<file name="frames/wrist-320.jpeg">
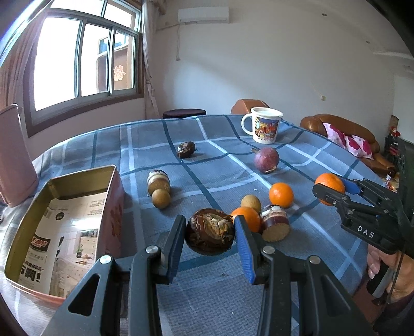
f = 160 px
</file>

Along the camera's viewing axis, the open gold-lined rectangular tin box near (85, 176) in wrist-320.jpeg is 20 cm out.
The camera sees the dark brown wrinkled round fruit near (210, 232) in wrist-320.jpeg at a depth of 11 cm.
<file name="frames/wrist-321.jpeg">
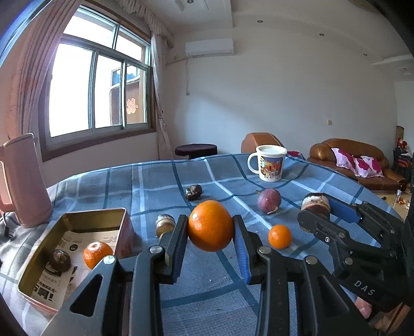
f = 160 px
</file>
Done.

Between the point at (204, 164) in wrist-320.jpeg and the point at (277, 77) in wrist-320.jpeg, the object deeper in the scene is the point at (277, 77) in wrist-320.jpeg.
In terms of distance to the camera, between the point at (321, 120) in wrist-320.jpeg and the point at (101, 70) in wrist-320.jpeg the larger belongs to the point at (321, 120) in wrist-320.jpeg.
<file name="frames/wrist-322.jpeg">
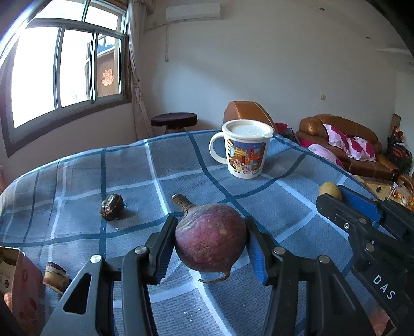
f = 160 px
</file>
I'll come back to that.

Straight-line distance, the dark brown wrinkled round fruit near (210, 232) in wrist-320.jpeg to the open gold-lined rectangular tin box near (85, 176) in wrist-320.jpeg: 22 cm.
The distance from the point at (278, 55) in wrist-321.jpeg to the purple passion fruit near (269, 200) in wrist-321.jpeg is 285 cm.
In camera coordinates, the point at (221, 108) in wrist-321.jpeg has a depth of 240 cm.
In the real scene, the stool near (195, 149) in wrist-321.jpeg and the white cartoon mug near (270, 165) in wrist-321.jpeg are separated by 177 cm, point to point.
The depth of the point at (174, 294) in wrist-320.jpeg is 11 cm.
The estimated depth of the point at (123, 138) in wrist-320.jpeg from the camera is 37 cm.
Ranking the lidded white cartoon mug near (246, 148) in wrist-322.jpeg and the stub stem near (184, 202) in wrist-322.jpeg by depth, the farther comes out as the lidded white cartoon mug.
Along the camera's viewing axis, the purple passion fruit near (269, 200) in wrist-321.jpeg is 28 cm out.
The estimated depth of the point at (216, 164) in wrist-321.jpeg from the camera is 51 cm.
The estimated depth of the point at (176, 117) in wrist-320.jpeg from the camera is 195 cm.
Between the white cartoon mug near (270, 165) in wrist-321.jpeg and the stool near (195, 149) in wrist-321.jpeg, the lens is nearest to the white cartoon mug.
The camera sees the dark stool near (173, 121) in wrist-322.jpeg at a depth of 184 cm.
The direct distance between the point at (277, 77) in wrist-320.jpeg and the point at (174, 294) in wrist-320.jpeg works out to 277 cm.
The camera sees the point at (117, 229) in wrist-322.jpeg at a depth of 19 cm.
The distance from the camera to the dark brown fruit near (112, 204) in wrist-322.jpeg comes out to 20 cm.
